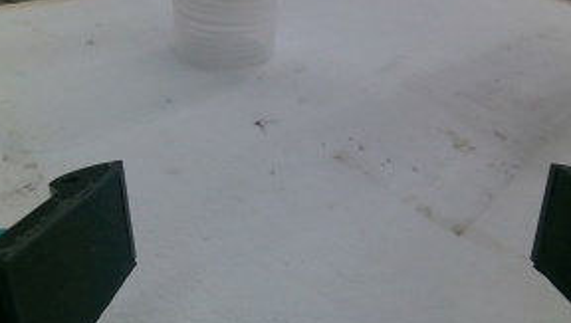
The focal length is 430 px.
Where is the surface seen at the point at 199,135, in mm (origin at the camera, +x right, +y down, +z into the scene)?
(-46, -14, 232)

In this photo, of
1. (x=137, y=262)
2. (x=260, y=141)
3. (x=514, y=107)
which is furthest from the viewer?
(x=514, y=107)

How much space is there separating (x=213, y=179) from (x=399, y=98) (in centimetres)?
14.6

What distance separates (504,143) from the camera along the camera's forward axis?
25.3 cm

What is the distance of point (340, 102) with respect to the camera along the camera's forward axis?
0.274m

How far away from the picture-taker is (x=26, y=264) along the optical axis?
6.0 cm

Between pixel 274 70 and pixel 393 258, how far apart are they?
0.561 feet

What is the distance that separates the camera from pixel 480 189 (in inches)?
8.53

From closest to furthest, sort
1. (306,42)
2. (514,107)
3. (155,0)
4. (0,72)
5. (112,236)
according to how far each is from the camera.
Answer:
(112,236) → (0,72) → (514,107) → (306,42) → (155,0)

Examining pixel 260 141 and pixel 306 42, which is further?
pixel 306 42

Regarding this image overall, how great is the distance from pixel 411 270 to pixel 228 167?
0.321 ft

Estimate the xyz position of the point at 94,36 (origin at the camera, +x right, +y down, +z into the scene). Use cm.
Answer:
(-14.0, -9.1, 32.0)

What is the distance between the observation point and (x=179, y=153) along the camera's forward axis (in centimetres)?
21.8

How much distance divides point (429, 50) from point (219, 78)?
0.599 feet

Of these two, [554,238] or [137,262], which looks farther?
[137,262]

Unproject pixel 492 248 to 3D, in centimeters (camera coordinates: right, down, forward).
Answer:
(9.0, 3.8, 18.4)

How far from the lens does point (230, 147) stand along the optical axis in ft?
0.741

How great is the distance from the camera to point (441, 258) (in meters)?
0.178

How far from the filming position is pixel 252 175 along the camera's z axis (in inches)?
8.26

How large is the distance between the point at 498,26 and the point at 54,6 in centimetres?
40.7

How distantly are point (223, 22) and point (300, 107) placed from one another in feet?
0.243

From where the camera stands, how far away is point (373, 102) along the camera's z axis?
0.278 metres

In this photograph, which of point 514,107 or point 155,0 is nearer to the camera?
point 514,107
